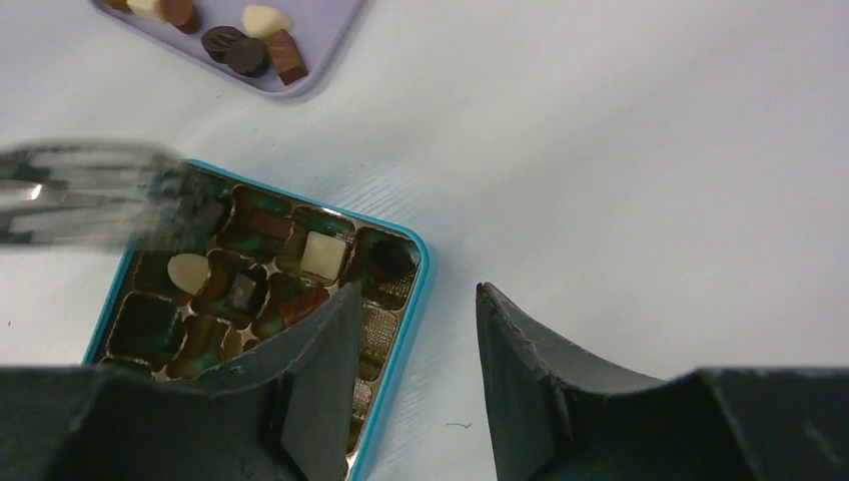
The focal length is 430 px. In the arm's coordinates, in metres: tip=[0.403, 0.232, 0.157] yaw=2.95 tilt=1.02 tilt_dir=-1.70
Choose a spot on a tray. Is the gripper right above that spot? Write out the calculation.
Tray: pixel (142, 293)
Spot straight below the gripper: (442, 294)
Error right in the picture ≈ -0.190 m
Error up in the picture ≈ 0.001 m
Picture right, in the arm's axes = (cos(yaw), sin(yaw)) = (cos(2.95), sin(2.95)) = (-0.982, 0.190)
Picture up, in the arm's axes = (-sin(yaw), cos(yaw)) = (-0.190, -0.982)
Move = error right × picture right + error up × picture up = -0.190 × (-0.982, 0.190) + 0.001 × (-0.190, -0.982) = (0.186, -0.037) m
Goal = tip + move = (0.403, 0.232) + (0.186, -0.037) = (0.589, 0.195) m
Length of the move = √(0.186² + (-0.037)²) = 0.190 m
Lined up (within 0.02 m)? 0.190 ≥ 0.02, so no
